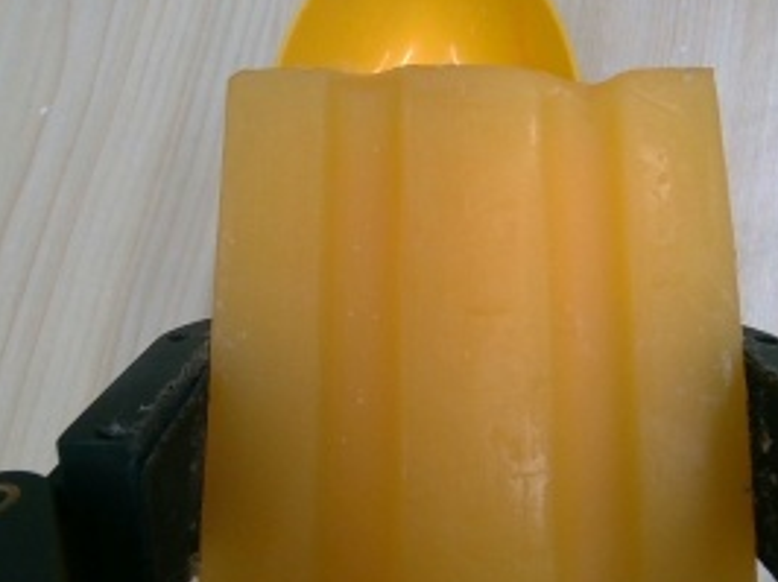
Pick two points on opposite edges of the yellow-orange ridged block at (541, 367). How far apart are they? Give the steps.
Physical size ~ 6.8 cm
Endpoints: (214, 367), (741, 367)
Apparent size = 741 - 214 = 527 px
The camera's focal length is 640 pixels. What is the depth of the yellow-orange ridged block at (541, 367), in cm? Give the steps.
Distance = focal length * physical size / apparent size = 640 * 6.8 / 527 = 8.3 cm
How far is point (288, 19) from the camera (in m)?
0.226
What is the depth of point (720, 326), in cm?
8.1
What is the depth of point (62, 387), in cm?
21.1
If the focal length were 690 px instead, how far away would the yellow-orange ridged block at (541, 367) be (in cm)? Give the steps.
Distance = focal length * physical size / apparent size = 690 * 6.8 / 527 = 8.9 cm
